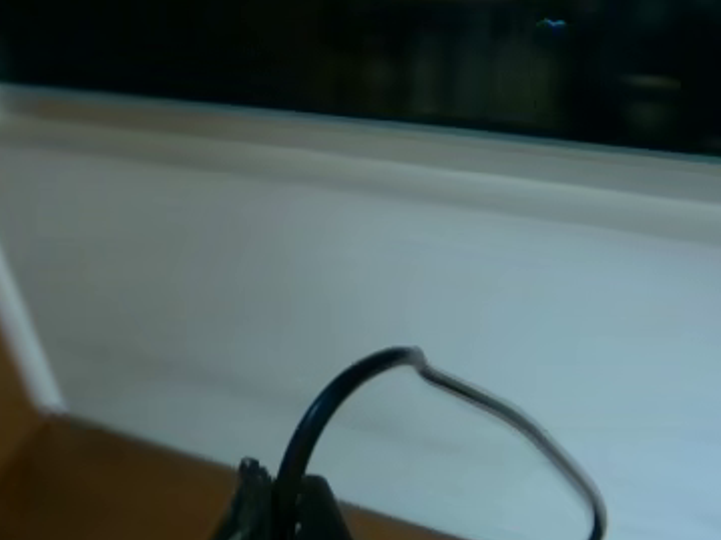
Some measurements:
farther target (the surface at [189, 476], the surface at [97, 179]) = surface at [189, 476]
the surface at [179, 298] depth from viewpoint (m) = 0.575
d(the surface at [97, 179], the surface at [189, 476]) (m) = 0.339
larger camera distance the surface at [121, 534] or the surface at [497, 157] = surface at [121, 534]
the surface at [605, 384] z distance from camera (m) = 0.481
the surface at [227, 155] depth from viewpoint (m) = 0.472
